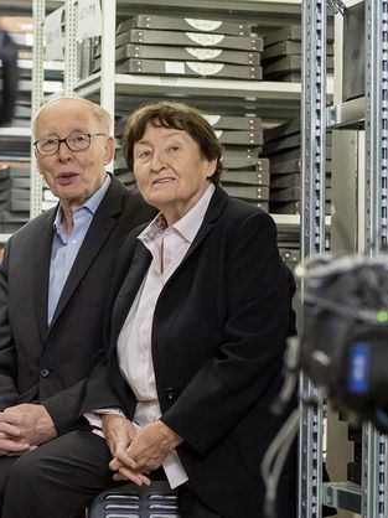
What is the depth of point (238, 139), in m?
4.223
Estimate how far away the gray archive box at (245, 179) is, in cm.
420.7
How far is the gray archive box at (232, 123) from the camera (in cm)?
422.3
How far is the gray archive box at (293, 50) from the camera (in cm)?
423.8
